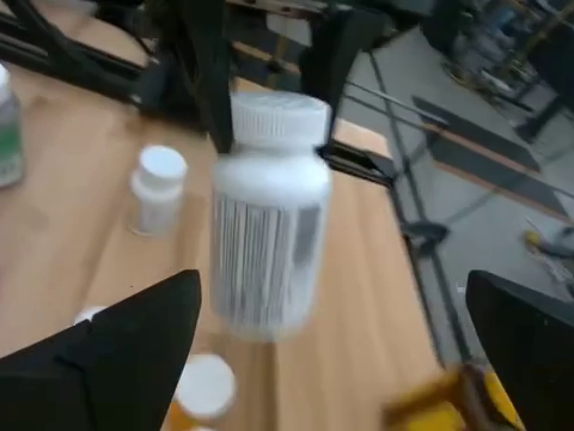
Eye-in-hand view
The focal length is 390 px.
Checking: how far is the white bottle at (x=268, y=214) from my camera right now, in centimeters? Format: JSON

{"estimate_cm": 19.2}

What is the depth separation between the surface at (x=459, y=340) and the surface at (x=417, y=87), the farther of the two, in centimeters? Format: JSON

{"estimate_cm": 176.6}

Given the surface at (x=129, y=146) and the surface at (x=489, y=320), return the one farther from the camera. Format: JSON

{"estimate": "surface at (x=129, y=146)"}

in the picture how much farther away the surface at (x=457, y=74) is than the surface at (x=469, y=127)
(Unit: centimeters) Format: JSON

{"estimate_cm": 78.1}

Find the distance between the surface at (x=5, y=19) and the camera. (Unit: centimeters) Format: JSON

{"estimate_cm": 51.8}

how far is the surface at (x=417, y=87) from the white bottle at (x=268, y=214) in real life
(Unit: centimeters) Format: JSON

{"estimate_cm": 368.5}

